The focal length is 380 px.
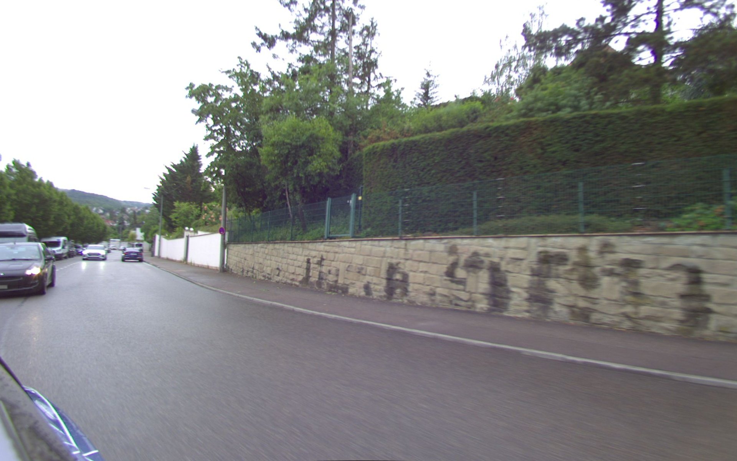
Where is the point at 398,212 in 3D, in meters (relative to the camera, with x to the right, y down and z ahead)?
(1.02, -0.47, 11.08)

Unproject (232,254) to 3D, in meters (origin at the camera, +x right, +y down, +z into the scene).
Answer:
(-7.13, 1.35, 20.90)

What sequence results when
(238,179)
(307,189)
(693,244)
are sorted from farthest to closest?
(238,179) > (307,189) > (693,244)

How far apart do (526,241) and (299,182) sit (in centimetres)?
859

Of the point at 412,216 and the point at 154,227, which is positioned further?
the point at 154,227

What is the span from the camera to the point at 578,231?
7867 millimetres

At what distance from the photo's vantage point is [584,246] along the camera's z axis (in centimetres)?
749

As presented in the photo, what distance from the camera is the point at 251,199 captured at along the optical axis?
68.3 feet

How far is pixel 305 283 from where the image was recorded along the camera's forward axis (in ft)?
43.7

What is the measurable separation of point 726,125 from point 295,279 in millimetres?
11941

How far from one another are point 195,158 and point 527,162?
51.2 m

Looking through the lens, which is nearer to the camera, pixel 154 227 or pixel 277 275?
pixel 277 275

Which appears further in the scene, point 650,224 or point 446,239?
point 446,239

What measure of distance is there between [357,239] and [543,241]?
5291mm

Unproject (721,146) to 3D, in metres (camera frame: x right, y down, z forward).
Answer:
(6.47, -1.46, 6.90)

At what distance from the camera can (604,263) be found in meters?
7.31

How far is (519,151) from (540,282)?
9.74ft

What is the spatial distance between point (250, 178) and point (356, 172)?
7.16m

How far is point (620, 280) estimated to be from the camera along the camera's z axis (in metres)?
7.08

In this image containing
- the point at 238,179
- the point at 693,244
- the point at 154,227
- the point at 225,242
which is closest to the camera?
the point at 693,244

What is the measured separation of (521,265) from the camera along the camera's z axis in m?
8.16

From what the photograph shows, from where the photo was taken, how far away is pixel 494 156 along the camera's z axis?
9277 mm

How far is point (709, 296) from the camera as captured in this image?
21.0 ft
